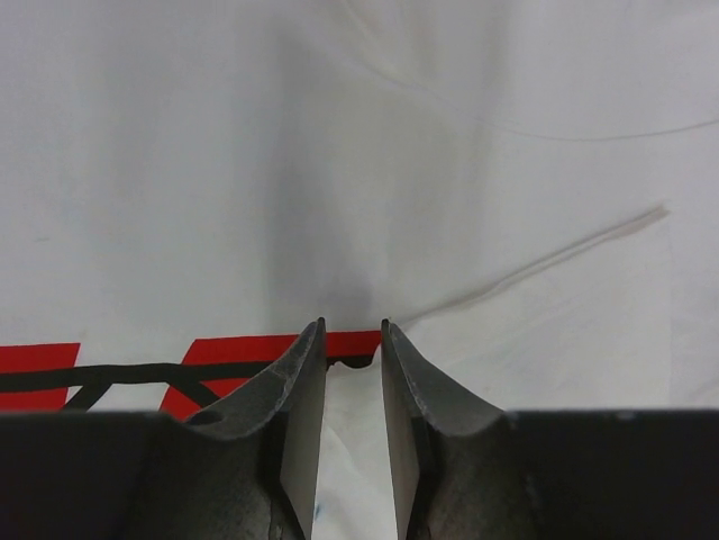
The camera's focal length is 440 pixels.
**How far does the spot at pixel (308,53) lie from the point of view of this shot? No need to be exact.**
Maybe 14 centimetres.

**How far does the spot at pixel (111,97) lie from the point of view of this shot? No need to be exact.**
Maybe 12 centimetres.

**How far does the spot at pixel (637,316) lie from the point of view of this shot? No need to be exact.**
Maybe 21 centimetres.

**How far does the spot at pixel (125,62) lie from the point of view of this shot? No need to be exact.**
Maybe 12 centimetres.

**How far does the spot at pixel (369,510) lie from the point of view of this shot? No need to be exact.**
Maybe 20 centimetres.

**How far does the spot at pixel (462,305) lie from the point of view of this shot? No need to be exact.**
Maybe 18 centimetres.

